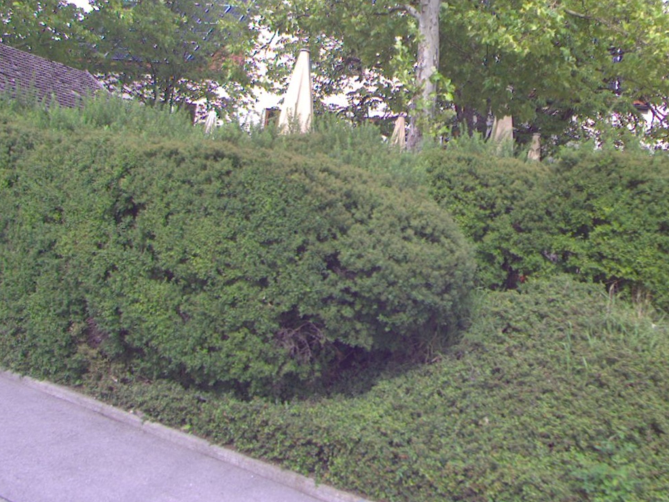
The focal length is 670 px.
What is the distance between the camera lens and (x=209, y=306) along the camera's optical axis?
12.7ft

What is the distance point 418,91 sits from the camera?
8.82 m

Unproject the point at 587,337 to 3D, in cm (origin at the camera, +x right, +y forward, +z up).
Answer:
(148, 382, -49)

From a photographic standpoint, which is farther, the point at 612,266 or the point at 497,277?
the point at 497,277

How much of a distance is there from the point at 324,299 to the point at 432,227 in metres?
0.80

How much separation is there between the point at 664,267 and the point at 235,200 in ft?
9.35

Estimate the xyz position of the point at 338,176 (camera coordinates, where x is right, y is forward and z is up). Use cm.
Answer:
(3, 377, 40)

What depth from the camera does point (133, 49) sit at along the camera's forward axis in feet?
63.6

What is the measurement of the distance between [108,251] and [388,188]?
1813mm

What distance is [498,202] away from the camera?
208 inches

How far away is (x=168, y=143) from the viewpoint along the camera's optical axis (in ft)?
14.6

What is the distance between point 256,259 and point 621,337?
2.12 metres

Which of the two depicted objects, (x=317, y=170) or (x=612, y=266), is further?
(x=612, y=266)

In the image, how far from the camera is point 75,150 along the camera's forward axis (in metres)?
4.74

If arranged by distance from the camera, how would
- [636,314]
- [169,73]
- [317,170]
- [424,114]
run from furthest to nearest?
[169,73] → [424,114] → [636,314] → [317,170]

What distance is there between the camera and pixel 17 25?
59.7 feet

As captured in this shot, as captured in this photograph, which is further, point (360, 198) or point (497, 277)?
point (497, 277)

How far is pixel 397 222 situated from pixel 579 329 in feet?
3.98

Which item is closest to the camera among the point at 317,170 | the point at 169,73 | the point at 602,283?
the point at 317,170

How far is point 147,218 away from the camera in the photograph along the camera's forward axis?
13.6 feet

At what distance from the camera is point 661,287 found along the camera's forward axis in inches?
172

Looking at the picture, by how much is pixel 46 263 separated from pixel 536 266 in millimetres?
3495

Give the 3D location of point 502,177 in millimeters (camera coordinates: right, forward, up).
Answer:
(1352, 5286, 569)
